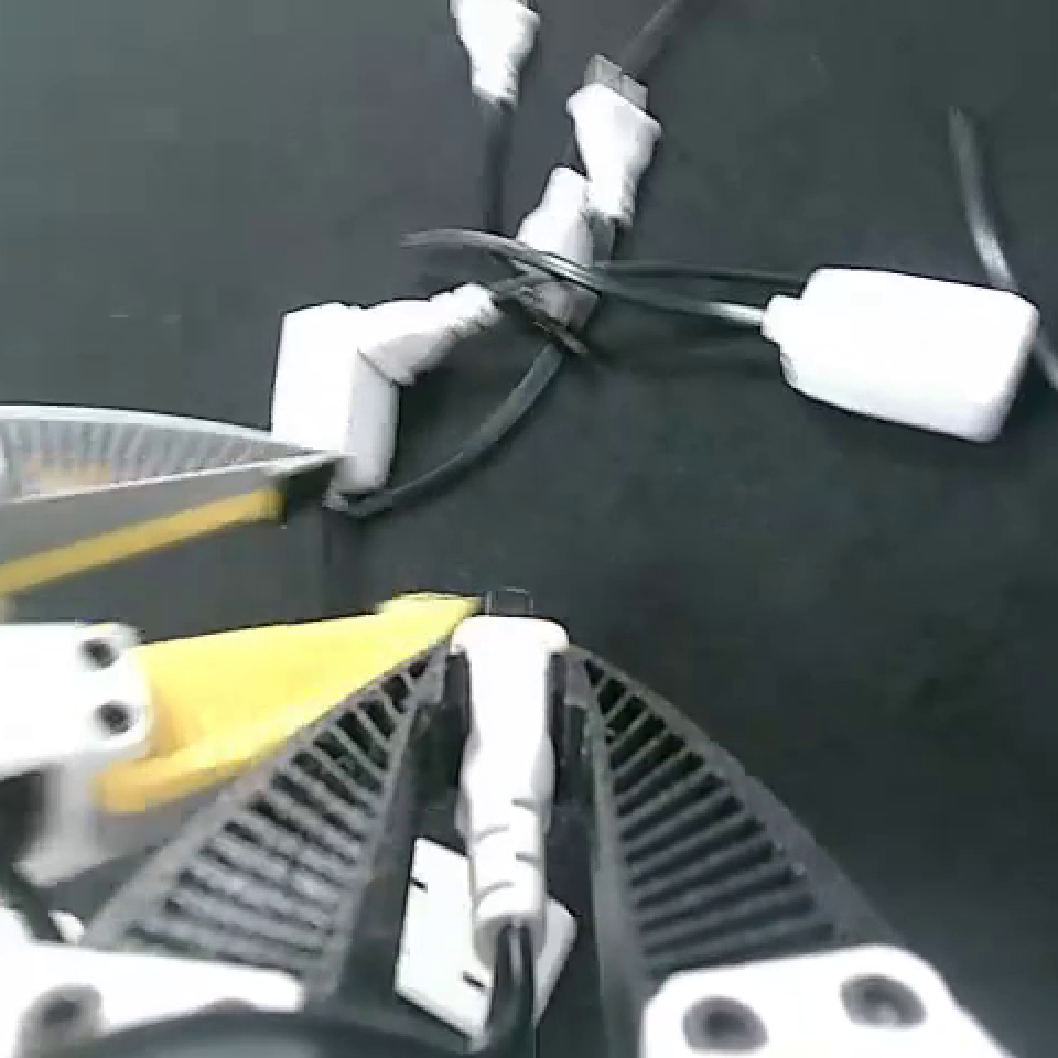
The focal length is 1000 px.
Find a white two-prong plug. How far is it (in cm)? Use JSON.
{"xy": [501, 750], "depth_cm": 11.8}
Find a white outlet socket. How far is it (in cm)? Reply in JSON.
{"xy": [904, 349], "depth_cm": 22.6}
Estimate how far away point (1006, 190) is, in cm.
25.1
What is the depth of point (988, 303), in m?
0.220
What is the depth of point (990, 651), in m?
0.210
